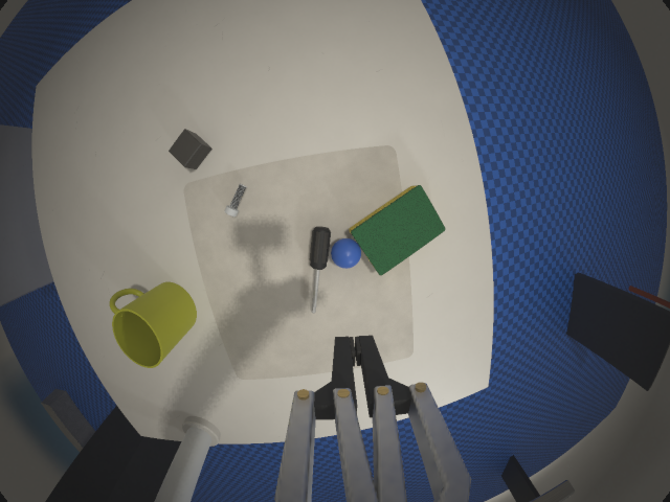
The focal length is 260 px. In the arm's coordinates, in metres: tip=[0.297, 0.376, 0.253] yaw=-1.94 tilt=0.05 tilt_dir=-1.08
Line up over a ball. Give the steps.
Ball: at (345, 253)
Going straight down, the gripper lands at: (335, 257)
Error right in the image ~ 0.013 m
Error up in the image ~ 0.006 m
Image right, in the arm's axes = (cos(yaw), sin(yaw)) = (cos(-1.94), sin(-1.94)) = (-0.361, -0.933)
Image up, in the arm's axes = (-sin(yaw), cos(yaw)) = (0.933, -0.361)
Move = error right * image right + error up * image up = 0.013 * (-0.361, -0.933) + 0.006 * (0.933, -0.361) = (0.001, -0.014) m
New position = tip + move = (0.297, 0.376) + (0.001, -0.014) = (0.298, 0.362) m
Length of the move = sqrt(0.001**2 + (-0.014)**2) = 0.014 m
Lined up before the move (within 0.02 m)? 0.014 < 0.02, so yes
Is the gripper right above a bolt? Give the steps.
Bolt: at (236, 201)
Going straight down, the gripper lands at: (335, 257)
Error right in the image ~ -0.130 m
Error up in the image ~ 0.076 m
Image right, in the arm's axes = (cos(yaw), sin(yaw)) = (cos(-1.94), sin(-1.94)) = (-0.361, -0.933)
Image up, in the arm's axes = (-sin(yaw), cos(yaw)) = (0.933, -0.361)
Move = error right * image right + error up * image up = -0.130 * (-0.361, -0.933) + 0.076 * (0.933, -0.361) = (0.118, 0.094) m
New position = tip + move = (0.297, 0.376) + (0.118, 0.094) = (0.415, 0.470) m
Length of the move = sqrt(0.118**2 + 0.094**2) = 0.151 m
Lined up (within 0.02 m)? 0.151 >= 0.02, so no
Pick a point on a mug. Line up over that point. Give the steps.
Mug: at (160, 314)
Going straight down, the gripper lands at: (335, 257)
Error right in the image ~ -0.233 m
Error up in the image ~ -0.059 m
Image right, in the arm's axes = (cos(yaw), sin(yaw)) = (cos(-1.94), sin(-1.94)) = (-0.361, -0.933)
Image up, in the arm's axes = (-sin(yaw), cos(yaw)) = (0.933, -0.361)
Move = error right * image right + error up * image up = -0.233 * (-0.361, -0.933) + (-0.059) * (0.933, -0.361) = (0.029, 0.239) m
New position = tip + move = (0.297, 0.376) + (0.029, 0.239) = (0.326, 0.615) m
Length of the move = sqrt(0.029**2 + 0.239**2) = 0.241 m
Lined up before the move (within 0.02 m)? 0.241 >= 0.02, so no
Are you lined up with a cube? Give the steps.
Cube: at (190, 150)
Going straight down, the gripper lands at: (335, 257)
Error right in the image ~ -0.187 m
Error up in the image ~ 0.150 m
Image right, in the arm's axes = (cos(yaw), sin(yaw)) = (cos(-1.94), sin(-1.94)) = (-0.361, -0.933)
Image up, in the arm's axes = (-sin(yaw), cos(yaw)) = (0.933, -0.361)
Move = error right * image right + error up * image up = -0.187 * (-0.361, -0.933) + 0.150 * (0.933, -0.361) = (0.207, 0.120) m
New position = tip + move = (0.297, 0.376) + (0.207, 0.120) = (0.504, 0.496) m
Length of the move = sqrt(0.207**2 + 0.120**2) = 0.239 m
Lined up (within 0.02 m)? 0.239 >= 0.02, so no
